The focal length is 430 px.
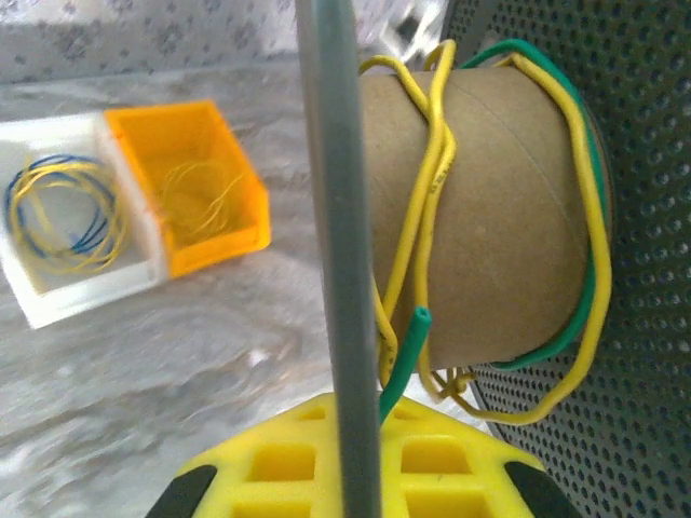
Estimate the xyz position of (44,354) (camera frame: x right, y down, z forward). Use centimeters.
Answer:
(-28.2, 8.7, 38.5)

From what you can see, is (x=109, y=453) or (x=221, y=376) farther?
(x=221, y=376)

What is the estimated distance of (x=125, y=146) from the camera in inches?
16.74

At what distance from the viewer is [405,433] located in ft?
0.238

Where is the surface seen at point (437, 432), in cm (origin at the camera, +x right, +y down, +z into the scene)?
(1.5, 3.0, 7.3)

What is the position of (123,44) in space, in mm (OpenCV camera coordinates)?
(-296, -280, 545)

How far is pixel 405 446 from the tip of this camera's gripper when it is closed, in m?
0.024

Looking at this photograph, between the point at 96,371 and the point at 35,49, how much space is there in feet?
1.263

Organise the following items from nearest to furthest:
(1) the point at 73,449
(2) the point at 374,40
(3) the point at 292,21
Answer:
(1) the point at 73,449, (3) the point at 292,21, (2) the point at 374,40

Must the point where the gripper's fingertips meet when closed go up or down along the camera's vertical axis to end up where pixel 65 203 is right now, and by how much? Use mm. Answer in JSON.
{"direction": "up", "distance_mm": 92}

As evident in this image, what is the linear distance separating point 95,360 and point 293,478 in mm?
407

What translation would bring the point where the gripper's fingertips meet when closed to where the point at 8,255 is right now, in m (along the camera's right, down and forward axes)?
(-0.279, -0.039, 0.247)

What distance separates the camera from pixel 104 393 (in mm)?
392

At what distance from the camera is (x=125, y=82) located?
1.821 feet

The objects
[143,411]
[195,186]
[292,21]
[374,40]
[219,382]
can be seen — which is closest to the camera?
[143,411]

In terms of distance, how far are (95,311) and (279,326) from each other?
0.620 feet

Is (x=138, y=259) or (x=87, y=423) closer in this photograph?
(x=87, y=423)

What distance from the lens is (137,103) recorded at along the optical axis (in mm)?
548

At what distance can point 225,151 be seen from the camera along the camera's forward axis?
49.4 cm

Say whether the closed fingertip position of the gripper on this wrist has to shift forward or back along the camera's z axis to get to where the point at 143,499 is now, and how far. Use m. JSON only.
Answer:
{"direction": "forward", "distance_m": 0.276}

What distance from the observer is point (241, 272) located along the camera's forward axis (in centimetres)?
50.5

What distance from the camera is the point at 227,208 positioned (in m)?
0.506

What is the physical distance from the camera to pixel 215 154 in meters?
0.510

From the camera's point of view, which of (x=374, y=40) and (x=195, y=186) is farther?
(x=374, y=40)

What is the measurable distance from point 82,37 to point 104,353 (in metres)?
0.384

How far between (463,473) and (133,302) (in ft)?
1.460

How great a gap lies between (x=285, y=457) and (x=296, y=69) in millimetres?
734
